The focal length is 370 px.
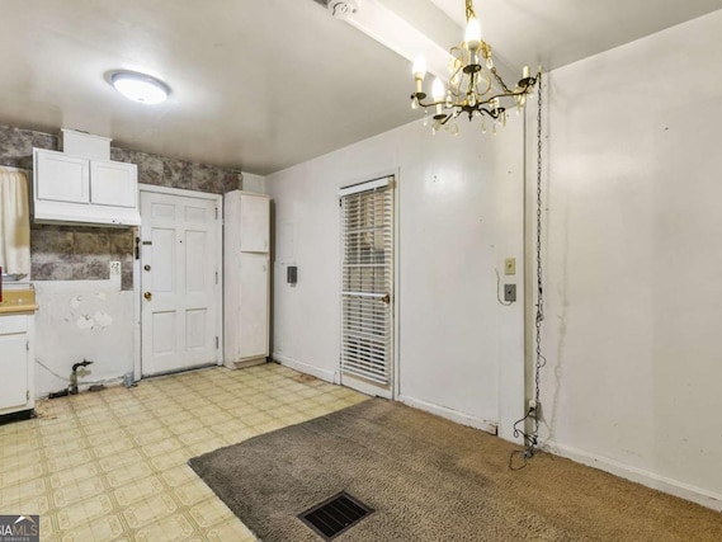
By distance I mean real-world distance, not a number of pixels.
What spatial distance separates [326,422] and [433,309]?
4.22ft

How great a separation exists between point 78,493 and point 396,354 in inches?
94.4

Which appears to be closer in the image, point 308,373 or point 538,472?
point 538,472

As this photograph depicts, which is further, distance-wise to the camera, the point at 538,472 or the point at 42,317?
the point at 42,317

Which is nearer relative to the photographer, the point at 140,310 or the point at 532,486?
the point at 532,486

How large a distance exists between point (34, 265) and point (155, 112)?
6.38 feet

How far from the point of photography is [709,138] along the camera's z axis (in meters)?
1.90

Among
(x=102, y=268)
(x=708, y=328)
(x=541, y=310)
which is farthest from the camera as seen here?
(x=102, y=268)

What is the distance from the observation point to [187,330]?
4555mm

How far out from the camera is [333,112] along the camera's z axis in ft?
10.1

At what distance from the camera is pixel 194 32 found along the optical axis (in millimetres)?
2016

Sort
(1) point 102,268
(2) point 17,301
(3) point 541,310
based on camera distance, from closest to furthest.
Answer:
(3) point 541,310, (2) point 17,301, (1) point 102,268

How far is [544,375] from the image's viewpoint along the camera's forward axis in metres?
2.50

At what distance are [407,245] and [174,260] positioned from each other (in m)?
2.87

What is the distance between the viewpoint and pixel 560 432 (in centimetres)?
243

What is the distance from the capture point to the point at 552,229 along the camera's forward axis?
2.46 metres

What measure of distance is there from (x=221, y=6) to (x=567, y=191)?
224 centimetres

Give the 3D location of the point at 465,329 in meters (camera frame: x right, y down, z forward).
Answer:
(0.83, 0.46, 2.94)

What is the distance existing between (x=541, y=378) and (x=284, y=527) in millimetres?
1821

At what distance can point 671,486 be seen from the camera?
6.58ft

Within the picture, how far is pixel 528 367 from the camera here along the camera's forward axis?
2556mm

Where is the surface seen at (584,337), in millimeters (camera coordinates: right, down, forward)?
(1409, 416, 2323)

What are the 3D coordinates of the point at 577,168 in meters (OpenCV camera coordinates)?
(1.38, -0.65, 2.34)
